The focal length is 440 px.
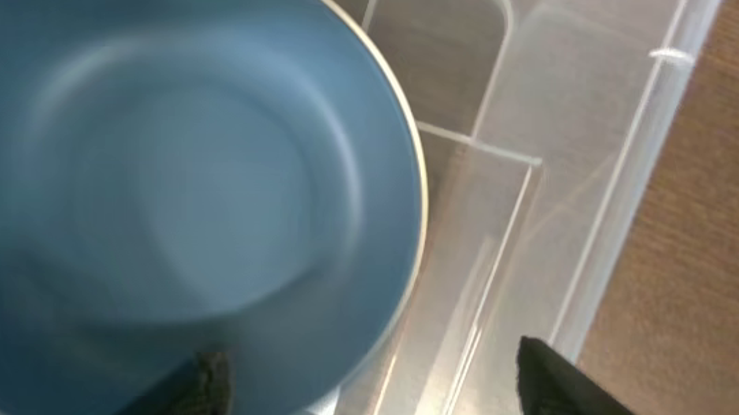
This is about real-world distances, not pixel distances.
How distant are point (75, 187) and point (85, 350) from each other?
2.93 inches

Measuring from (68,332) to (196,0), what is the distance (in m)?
0.155

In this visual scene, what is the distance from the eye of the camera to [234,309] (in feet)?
0.721

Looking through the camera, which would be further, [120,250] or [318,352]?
[120,250]

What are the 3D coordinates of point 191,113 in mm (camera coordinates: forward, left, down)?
(205, 83, -44)

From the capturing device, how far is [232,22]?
180 mm

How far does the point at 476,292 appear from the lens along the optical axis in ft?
0.789

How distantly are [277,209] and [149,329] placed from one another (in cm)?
8.5

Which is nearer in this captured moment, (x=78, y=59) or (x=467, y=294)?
(x=78, y=59)

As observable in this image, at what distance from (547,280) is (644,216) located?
60 mm

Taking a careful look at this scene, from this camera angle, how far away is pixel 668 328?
0.779 ft

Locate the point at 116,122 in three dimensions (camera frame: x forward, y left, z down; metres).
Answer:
(0.203, 0.118, -0.040)

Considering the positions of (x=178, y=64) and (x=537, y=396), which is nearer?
(x=537, y=396)

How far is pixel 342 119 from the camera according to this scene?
0.187 metres

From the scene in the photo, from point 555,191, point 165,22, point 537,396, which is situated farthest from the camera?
point 555,191

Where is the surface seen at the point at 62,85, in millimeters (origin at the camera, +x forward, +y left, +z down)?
(189, 134, -53)

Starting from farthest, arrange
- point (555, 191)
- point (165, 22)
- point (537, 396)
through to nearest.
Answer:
point (555, 191), point (165, 22), point (537, 396)

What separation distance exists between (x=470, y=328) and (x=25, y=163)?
230 mm

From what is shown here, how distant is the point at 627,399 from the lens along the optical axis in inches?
9.60

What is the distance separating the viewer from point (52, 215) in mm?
201

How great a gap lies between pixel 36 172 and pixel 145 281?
2.72 inches

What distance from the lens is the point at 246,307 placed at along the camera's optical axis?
21.9 centimetres

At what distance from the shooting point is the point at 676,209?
23.1cm
